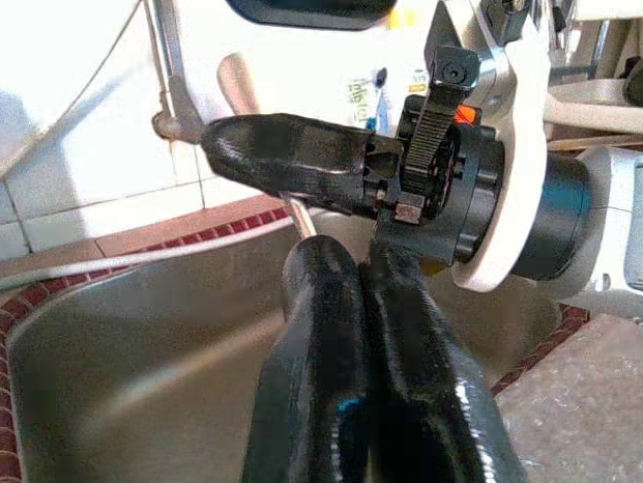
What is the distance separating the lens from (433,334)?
6.6 cm

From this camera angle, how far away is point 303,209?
0.150 m

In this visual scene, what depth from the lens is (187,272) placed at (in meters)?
0.447

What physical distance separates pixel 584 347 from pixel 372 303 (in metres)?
0.216

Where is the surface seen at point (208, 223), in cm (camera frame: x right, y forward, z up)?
(-13.4, 49.7, 2.1)

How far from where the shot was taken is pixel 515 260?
12.4 centimetres

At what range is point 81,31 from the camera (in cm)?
39.4

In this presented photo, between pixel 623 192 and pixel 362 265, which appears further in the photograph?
pixel 623 192

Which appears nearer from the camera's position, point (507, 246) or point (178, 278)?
point (507, 246)

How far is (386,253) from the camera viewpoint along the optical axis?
9.3 cm

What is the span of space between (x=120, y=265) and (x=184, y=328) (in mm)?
103

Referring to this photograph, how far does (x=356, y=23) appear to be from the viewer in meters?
0.589

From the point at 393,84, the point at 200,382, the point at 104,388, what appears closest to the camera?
the point at 104,388

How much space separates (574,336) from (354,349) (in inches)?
9.41

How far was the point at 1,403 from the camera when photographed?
25.6 cm

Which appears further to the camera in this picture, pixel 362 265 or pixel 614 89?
pixel 614 89

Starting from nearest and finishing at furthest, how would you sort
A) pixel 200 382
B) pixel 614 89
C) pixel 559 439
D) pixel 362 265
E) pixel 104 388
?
pixel 362 265
pixel 559 439
pixel 104 388
pixel 200 382
pixel 614 89

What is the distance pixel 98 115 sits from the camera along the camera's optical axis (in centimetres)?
42.8

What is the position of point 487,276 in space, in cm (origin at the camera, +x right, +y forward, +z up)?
(5.1, 12.7, -1.1)

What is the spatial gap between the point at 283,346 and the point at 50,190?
451mm

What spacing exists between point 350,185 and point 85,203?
0.404 meters

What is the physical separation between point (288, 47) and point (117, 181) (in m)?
0.276

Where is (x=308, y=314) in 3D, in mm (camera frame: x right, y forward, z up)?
(-2, 68, -12)
